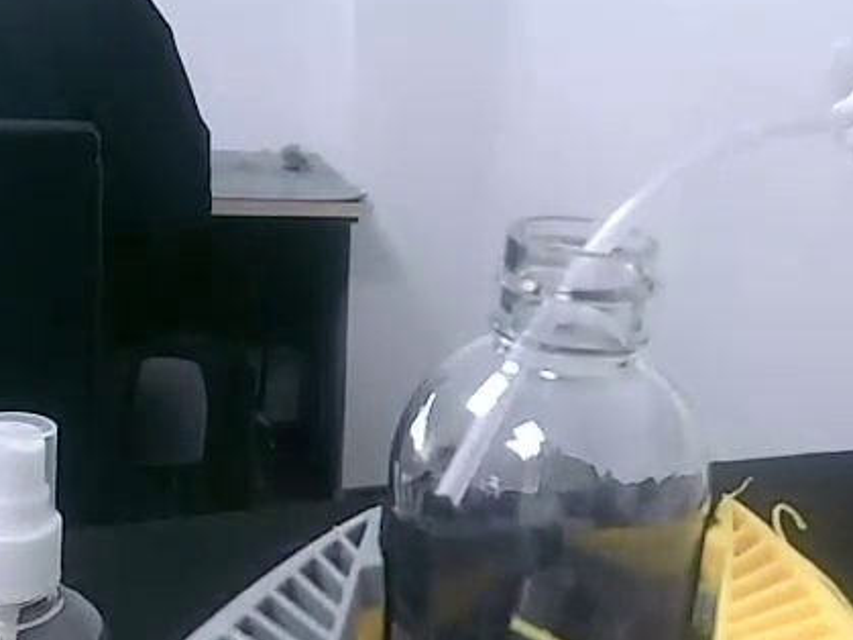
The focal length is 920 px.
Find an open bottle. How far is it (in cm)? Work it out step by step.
Location: (538, 496)
Endpoints: (381, 546), (696, 560)
Span in the image = √((696 - 381)² + (560 - 546)²) = 315 px
Physical span ≈ 4.1 cm
Distance from the camera = focal length × physical span / span in the image = 920 × 4.1 / 315 = 12.0 cm
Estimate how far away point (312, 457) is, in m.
1.95
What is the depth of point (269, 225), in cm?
175.8
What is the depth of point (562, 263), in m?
0.11
